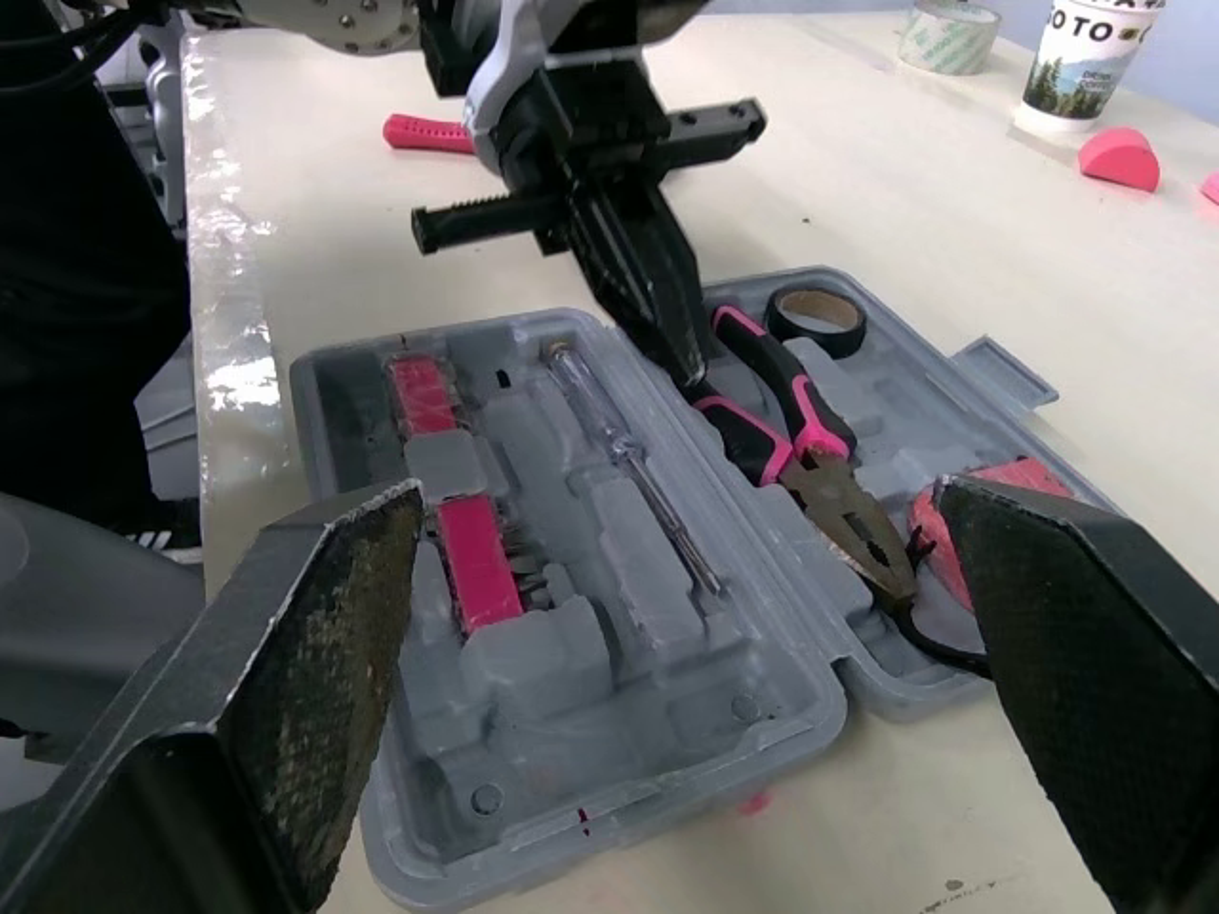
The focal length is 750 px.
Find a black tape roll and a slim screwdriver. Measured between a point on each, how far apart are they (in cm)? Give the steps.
Black tape roll: pixel (818, 311), depth ≈ 32.3 cm
Slim screwdriver: pixel (629, 459), depth ≈ 25.5 cm
Difference in the image plane ≈ 10.5 cm
Depth difference = 32.3 - 25.5 = 6.8 cm
Straight-line distance = √(difference in the image plane² + depth difference²) = √(10.5² + 6.8²) = 12.5 cm
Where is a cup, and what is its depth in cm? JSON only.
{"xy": [1096, 58], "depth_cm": 51.6}
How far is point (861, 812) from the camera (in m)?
0.186
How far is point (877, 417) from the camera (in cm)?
27.6
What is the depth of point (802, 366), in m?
0.293
